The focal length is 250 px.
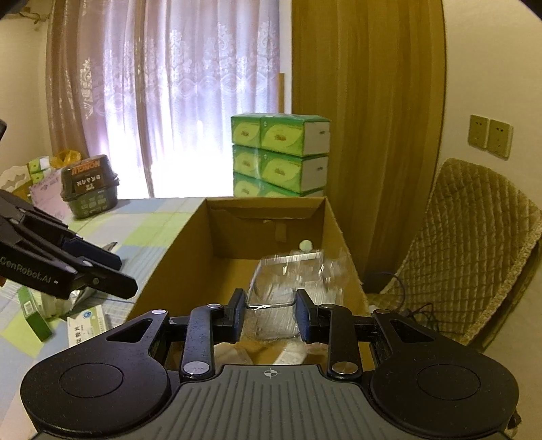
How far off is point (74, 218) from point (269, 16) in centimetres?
143.9

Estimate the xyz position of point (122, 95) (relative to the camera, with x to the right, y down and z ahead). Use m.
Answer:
(-0.957, -0.901, 1.265)

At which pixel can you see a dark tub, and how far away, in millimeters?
(90, 190), 629 millimeters

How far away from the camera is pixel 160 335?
2.94 inches

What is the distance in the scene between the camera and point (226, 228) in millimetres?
459

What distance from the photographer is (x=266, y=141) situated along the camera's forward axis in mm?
572

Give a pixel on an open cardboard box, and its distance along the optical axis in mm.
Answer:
(169, 257), 295 mm

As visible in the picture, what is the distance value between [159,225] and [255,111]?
3.528ft

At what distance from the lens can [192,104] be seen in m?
1.394

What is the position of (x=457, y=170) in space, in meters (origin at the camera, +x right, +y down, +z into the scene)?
(0.517, -0.175, 0.541)

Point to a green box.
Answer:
(34, 315)

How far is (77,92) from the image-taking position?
1.238 meters

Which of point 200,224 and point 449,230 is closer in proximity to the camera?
point 200,224

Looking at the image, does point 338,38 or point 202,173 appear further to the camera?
point 202,173

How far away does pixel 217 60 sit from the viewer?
4.084 ft

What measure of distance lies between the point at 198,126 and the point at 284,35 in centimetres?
77.7

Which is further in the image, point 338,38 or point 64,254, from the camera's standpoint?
point 338,38

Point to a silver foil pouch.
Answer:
(81, 294)

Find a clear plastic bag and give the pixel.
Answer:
(288, 281)

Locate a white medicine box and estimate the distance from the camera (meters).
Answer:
(88, 325), 0.298 meters

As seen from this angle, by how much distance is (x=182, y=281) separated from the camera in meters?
0.326

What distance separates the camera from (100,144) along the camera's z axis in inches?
56.96

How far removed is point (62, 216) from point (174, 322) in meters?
1.638
